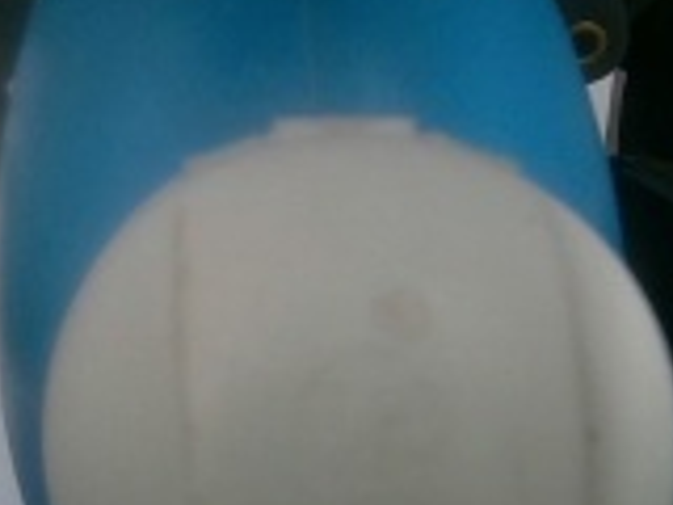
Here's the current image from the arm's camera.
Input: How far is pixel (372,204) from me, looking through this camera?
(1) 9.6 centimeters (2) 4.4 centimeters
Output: 2
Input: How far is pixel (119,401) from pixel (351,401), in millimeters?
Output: 11 millimeters
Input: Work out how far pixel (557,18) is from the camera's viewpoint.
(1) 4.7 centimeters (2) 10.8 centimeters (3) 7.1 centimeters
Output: 3
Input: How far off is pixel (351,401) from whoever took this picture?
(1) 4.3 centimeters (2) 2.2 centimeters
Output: 1
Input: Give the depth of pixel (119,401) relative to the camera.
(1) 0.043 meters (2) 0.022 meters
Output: 1
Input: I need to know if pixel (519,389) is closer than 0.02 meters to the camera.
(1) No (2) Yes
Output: 1
